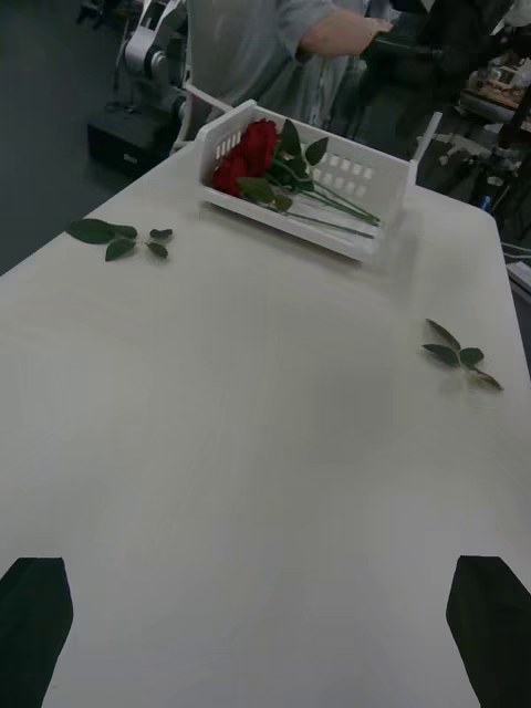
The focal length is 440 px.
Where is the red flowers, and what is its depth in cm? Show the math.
Pixel: (249, 158)
Endpoints: (234, 147), (266, 172)
Size in pixels = sqrt((266 - 234)^2 + (172 - 147)^2) = 41 px
Physical size: about 7.2 cm
Distance from the camera = focal length * physical size / size in pixels = 440 * 7.2 / 41 = 77.3 cm
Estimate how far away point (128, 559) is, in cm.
35.6
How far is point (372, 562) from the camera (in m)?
0.401
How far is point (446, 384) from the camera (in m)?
0.594
